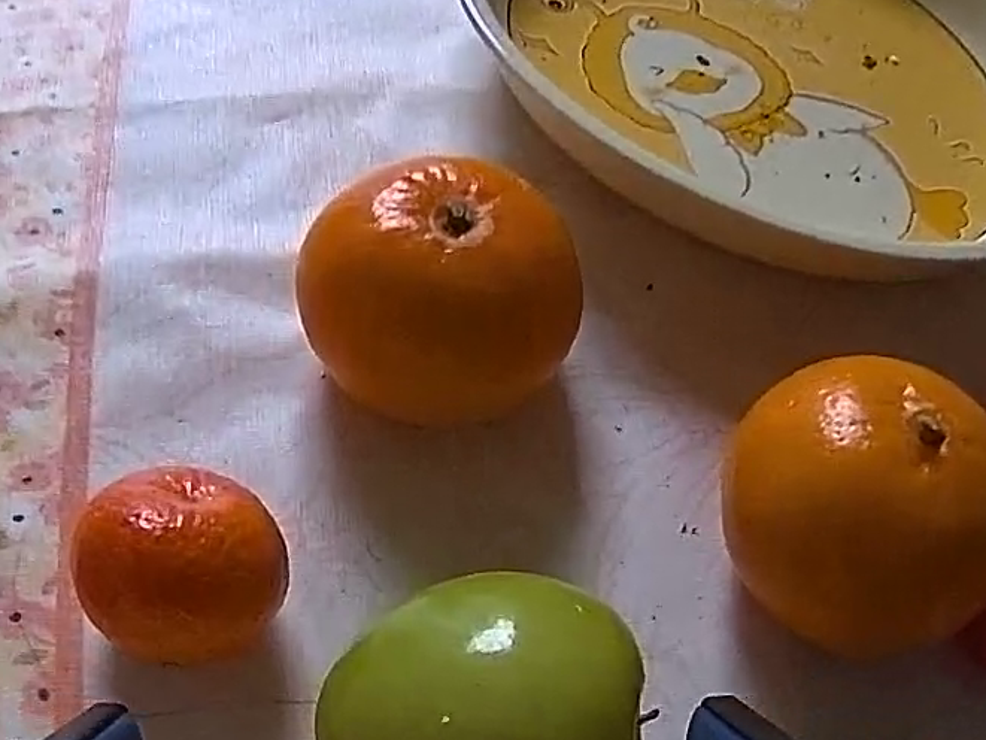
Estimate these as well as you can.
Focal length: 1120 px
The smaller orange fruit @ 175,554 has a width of 3.9 centimeters.
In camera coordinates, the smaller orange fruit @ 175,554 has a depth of 18.7 centimeters.
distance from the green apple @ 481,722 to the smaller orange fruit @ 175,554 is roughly 6.1 centimeters
